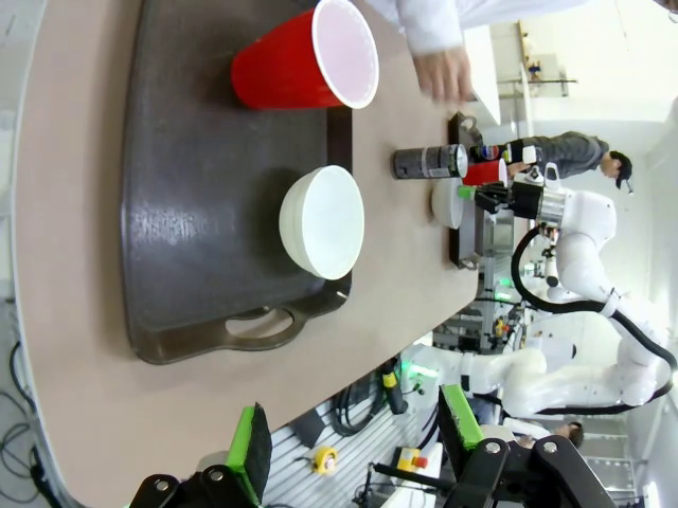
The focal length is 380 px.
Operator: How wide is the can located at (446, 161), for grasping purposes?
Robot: 5 centimetres
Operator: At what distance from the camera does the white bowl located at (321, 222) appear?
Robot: 36 centimetres
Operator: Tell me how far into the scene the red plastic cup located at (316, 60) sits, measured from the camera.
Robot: 25 centimetres
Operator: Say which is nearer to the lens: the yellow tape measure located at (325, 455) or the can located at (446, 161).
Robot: The can
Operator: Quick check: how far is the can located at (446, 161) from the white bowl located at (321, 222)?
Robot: 29 centimetres
